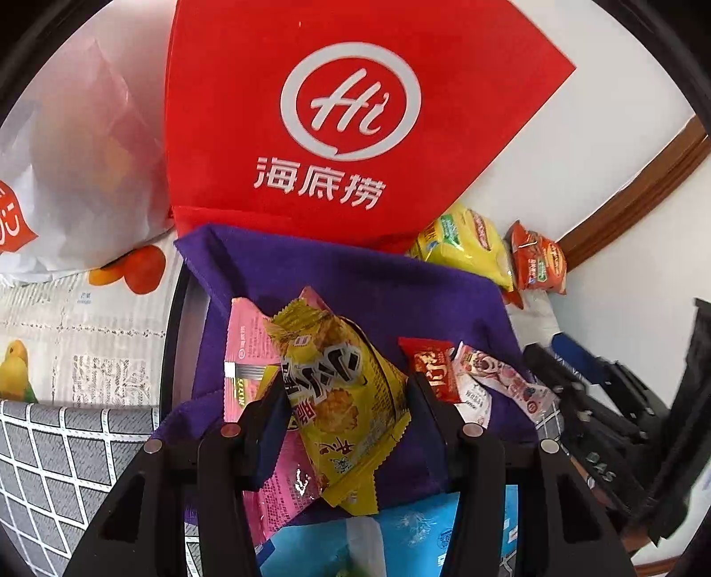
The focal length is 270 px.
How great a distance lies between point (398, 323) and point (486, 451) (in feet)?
0.65

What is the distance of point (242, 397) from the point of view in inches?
6.20

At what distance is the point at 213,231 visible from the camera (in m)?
0.19

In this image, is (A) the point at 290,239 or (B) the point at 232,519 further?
(A) the point at 290,239

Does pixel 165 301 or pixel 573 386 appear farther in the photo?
pixel 165 301

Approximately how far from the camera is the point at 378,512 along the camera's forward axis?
13.7cm

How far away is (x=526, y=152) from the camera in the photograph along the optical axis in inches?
10.64

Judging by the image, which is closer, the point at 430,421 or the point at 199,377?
the point at 430,421

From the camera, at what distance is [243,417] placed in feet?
0.26

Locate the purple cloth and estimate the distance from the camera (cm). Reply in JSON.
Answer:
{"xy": [356, 289], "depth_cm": 25.5}

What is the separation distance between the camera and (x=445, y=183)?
18.9cm

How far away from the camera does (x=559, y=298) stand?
518mm

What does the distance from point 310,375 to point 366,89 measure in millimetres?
152

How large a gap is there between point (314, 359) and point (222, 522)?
5.9cm

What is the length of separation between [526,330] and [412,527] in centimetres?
34.2

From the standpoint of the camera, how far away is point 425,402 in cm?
9.0

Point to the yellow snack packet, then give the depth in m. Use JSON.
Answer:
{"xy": [342, 395], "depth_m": 0.090}

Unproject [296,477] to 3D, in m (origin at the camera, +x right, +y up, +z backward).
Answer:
(-0.026, -0.081, -0.111)

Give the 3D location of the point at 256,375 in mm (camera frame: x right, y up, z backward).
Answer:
(-57, -41, -156)
